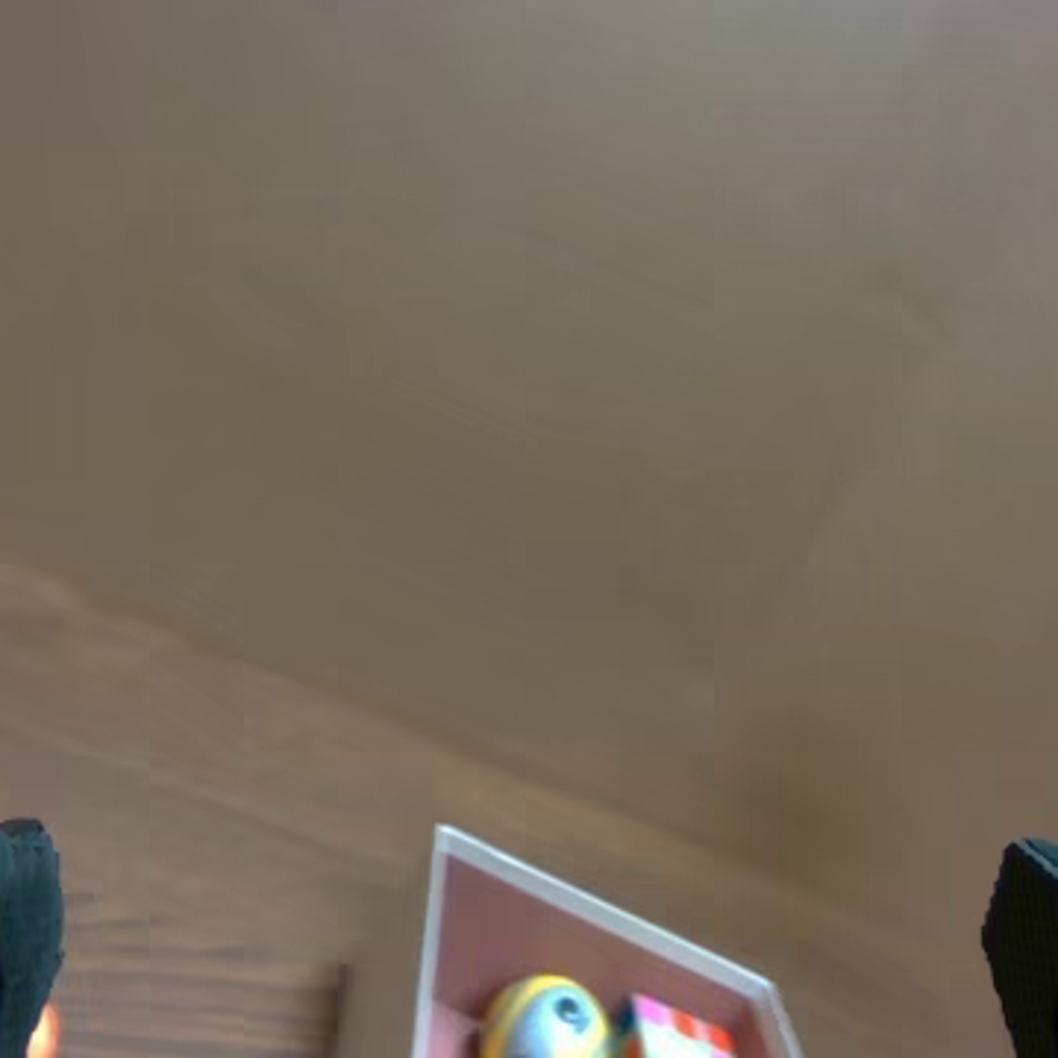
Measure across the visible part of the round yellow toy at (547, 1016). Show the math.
Real size ≈ 5.4 cm
Opposite edges: (486, 1016), (603, 1016)
Apparent size = 603 - 486 = 117 px
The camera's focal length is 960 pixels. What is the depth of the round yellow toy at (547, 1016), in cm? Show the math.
Depth = focal length * real size / apparent size = 960 * 5.4 / 117 = 44.3 cm
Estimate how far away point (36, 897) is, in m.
0.091
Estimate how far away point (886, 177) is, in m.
0.606
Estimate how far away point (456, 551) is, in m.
0.660
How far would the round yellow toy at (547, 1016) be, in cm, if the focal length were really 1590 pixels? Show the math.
Depth = focal length * real size / apparent size = 1590 * 5.4 / 117 = 73.4 cm
